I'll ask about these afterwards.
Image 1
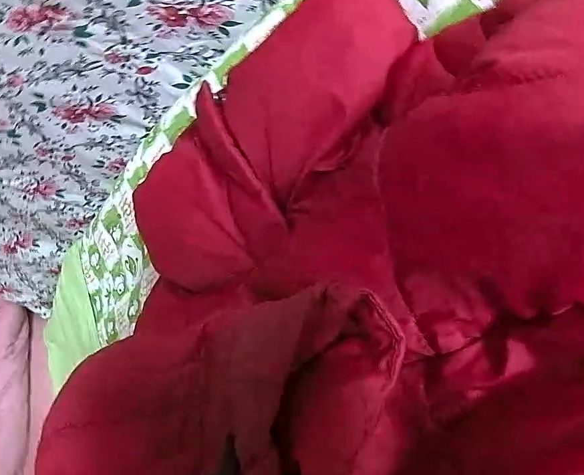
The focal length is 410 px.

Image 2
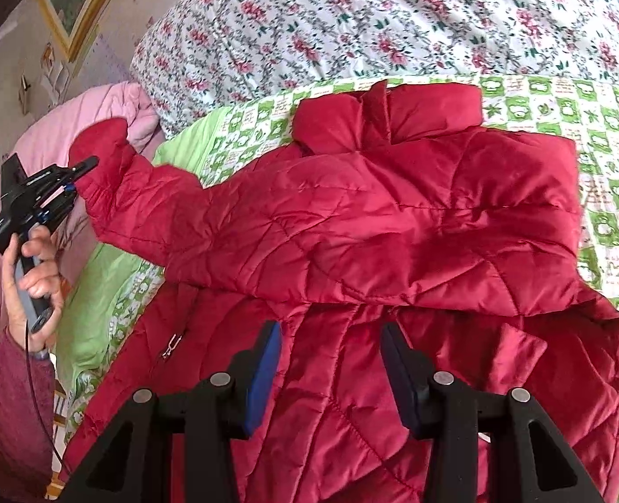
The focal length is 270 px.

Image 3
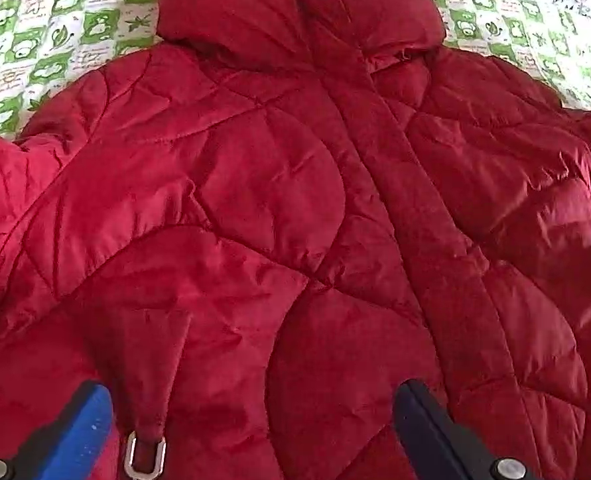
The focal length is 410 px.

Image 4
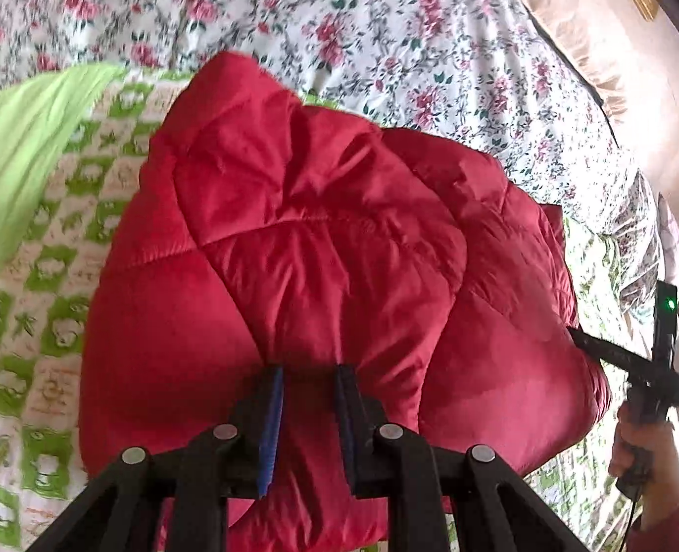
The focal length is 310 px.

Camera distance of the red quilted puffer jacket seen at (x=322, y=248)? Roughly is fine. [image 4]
Estimated at 6 in.
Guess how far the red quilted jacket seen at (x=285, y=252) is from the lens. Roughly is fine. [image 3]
Around 8 in.
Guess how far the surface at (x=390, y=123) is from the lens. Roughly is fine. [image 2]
Looks like 11 in.
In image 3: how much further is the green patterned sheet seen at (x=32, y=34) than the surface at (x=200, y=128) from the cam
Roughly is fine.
About 3 in further away.
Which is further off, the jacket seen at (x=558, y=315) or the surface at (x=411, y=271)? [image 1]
The surface at (x=411, y=271), it's more distant.
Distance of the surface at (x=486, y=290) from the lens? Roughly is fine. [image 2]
6 in, roughly.
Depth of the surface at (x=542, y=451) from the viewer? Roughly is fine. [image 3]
Depth: 6 in.
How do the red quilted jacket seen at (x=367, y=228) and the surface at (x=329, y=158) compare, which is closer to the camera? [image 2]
It looks like the red quilted jacket seen at (x=367, y=228) is nearer.
